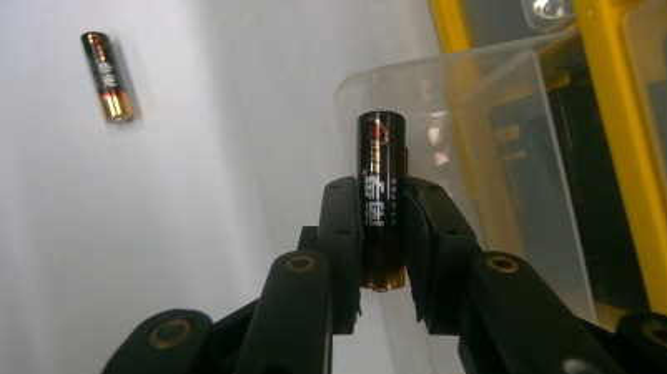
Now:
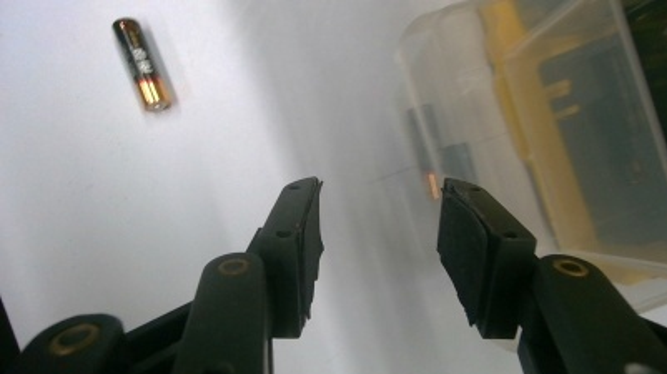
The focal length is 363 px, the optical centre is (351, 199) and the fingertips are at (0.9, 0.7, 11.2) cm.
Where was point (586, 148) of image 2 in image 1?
[527, 193]
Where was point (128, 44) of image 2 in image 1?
[95, 57]
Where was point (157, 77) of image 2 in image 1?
[121, 91]
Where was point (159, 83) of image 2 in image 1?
[123, 97]
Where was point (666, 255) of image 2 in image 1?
[574, 300]
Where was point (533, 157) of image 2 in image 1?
[479, 196]
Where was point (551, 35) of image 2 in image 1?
[501, 85]
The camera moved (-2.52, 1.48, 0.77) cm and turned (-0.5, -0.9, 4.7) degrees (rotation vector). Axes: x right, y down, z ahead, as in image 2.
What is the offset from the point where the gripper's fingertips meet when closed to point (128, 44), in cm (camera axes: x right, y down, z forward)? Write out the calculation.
In image 1: (95, 57)
Lens distortion: small
Corrected for the turn = (95, 57) rotated by (0.5, 0.9, -4.7) degrees = (92, 76)
Shift in x = 92 − 128 = -36 px
Pixels from centre = 92 − 351 = -259 px
Depth = (focal length × move right − pixels from centre × move ahead) / shift = (363 × (-2.52) − (-259) × 0.77) / (-36) = (-914.76 − (-199.43)) / (-36) = -715.33 / (-36) = 19.9 cm
Right of the camera ≈ -12.4 cm
Down from the camera ≈ -8.6 cm
From the fingertips = (right, down, depth) − fingertips = (-12.4, -8.6, 19.9) − (0.9, 0.7, 11.2) = (-13.3, -9.3, 8.7) cm
Would closing now pinch that exact spot? no
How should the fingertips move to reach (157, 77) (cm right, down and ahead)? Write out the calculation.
In image 1: (121, 91)
Lens distortion: small
Corrected for the turn = (121, 91) rotated by (0.5, 0.9, -4.7) degrees = (120, 107)
Shift in x = 120 − 157 = -37 px
Pixels from centre = 120 − 351 = -231 px
Depth = (focal length × move right − pixels from centre × move ahead) / shift = (363 × (-2.52) − (-231) × 0.77) / (-37) = (-914.76 − (-177.87)) / (-37) = -736.89 / (-37) = 19.9 cm
Right of the camera ≈ -10.8 cm
Down from the camera ≈ -6.8 cm
From the fingertips = (right, down, depth) − fingertips = (-10.8, -6.8, 19.9) − (0.9, 0.7, 11.2) = (-11.7, -7.5, 8.7) cm
Would closing now pinch that exact spot? no
